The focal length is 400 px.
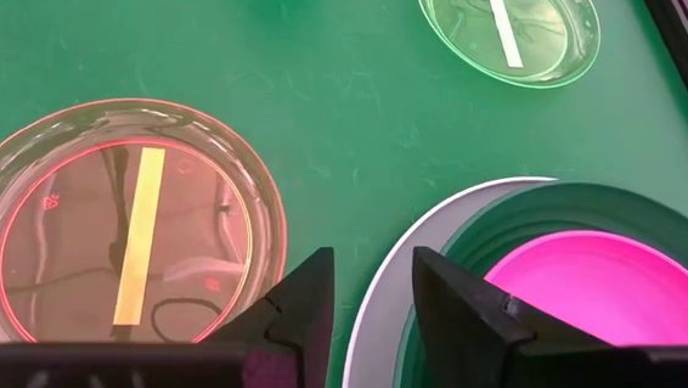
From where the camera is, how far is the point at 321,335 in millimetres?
80

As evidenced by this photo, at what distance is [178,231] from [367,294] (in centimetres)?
10.4

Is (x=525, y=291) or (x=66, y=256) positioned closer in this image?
(x=66, y=256)

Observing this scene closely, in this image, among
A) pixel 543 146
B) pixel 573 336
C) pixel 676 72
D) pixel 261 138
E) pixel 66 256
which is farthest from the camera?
pixel 676 72

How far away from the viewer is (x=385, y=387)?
0.620 ft

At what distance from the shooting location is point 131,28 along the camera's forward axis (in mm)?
240

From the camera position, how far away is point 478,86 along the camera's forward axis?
0.287 meters

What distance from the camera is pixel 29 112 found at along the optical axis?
0.209m

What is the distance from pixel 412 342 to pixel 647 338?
0.142 m

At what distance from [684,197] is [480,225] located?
20.3 centimetres

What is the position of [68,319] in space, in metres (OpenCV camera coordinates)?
(-0.128, 0.058, 0.180)

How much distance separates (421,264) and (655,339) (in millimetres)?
208

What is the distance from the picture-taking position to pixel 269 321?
6.5 cm

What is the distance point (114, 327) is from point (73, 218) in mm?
60

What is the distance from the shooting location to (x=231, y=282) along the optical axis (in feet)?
0.659

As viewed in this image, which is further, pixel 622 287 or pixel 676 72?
pixel 676 72

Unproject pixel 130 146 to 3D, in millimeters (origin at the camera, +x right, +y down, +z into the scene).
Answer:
(-118, -26, 215)

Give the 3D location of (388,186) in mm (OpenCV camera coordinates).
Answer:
(27, -4, 243)

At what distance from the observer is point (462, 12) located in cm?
30.9

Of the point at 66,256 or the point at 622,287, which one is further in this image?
the point at 622,287

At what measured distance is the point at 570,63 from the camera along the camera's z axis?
0.303 m

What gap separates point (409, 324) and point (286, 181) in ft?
0.336

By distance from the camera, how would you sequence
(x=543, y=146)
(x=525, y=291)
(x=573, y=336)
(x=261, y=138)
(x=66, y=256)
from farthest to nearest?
(x=543, y=146) → (x=261, y=138) → (x=525, y=291) → (x=66, y=256) → (x=573, y=336)
